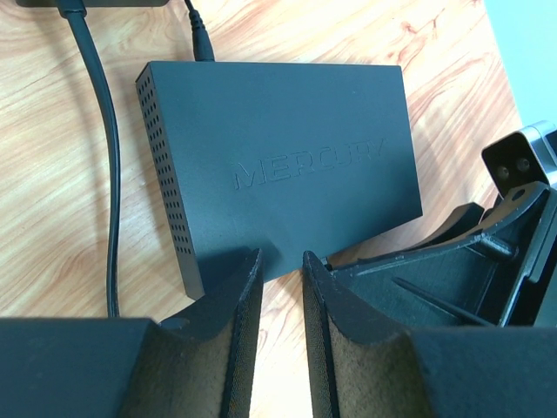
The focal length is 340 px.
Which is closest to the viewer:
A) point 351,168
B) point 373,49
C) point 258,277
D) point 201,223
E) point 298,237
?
point 258,277

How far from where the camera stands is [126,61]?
0.145 m

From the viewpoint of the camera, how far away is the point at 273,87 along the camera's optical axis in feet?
0.521

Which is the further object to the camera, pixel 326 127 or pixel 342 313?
pixel 326 127

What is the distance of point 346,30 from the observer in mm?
224

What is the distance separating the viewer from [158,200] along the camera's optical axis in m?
0.153

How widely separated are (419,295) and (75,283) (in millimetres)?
156

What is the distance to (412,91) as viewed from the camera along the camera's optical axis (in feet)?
0.871

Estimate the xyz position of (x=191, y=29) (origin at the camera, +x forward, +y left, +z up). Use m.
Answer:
(0.162, 0.045, 0.088)

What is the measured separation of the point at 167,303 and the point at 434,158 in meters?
0.236

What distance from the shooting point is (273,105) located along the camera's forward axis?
0.159m

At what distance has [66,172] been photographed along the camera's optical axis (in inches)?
5.21

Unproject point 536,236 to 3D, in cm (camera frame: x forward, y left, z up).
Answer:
(16.1, -12.1, -1.2)

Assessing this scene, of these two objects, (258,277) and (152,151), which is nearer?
(258,277)

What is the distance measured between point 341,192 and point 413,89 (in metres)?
0.139

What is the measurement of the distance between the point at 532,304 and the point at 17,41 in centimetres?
24.3

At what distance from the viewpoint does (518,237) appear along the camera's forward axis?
0.554 feet

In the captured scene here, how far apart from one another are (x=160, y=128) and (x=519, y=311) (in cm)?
18.1

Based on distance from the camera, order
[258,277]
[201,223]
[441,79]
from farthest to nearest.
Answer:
[441,79]
[201,223]
[258,277]

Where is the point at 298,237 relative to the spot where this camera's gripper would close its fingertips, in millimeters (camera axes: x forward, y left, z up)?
(17, -8, 8)

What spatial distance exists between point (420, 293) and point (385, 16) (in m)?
0.201

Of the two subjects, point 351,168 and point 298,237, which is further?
point 351,168

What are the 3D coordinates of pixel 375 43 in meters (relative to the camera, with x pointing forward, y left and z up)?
(0.241, -0.065, 0.120)

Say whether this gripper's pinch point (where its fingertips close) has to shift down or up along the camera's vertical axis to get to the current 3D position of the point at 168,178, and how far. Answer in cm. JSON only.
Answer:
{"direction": "up", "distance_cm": 3.4}

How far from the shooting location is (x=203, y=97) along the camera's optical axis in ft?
0.455

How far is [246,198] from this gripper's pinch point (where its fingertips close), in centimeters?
3.1

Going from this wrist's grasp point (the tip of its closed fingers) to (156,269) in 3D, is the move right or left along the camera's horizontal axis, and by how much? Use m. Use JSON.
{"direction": "left", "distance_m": 0.056}
